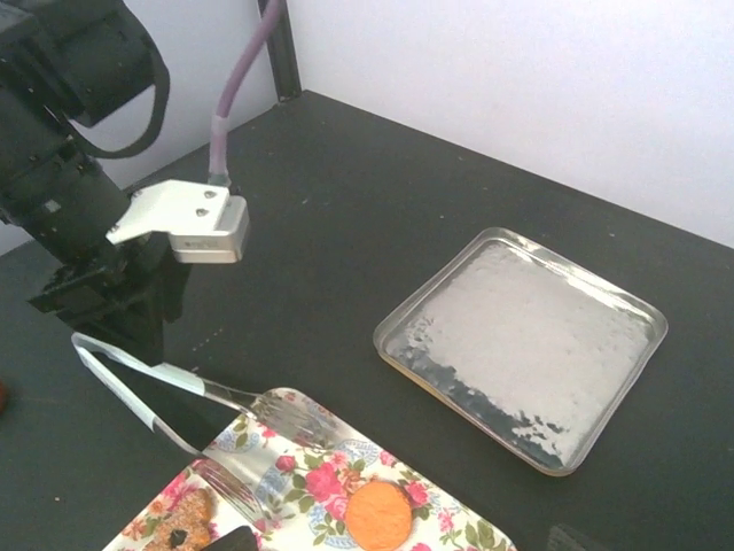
The surface at <676, 308> is how far from the surface at <307, 59>? A rough figure will do.

roughly 60 centimeters

The surface at <358, 235> is how far from the surface at <18, 202>? A rough figure will do.

roughly 30 centimeters

The surface at <231, 246> is how far from the surface at <32, 320>? A rough figure will do.

roughly 28 centimeters

Does the gap between the lens and the surface at <676, 308> exceed 30 centimeters?

yes

Can you tell how far the surface at <18, 202> is from the camera? A rough figure will do.

27 centimeters or so.

How much further from the camera does the surface at <297, 161> appear to be than the surface at <231, 246>? A rough figure will do.

The surface at <297, 161> is farther by 32 centimeters.

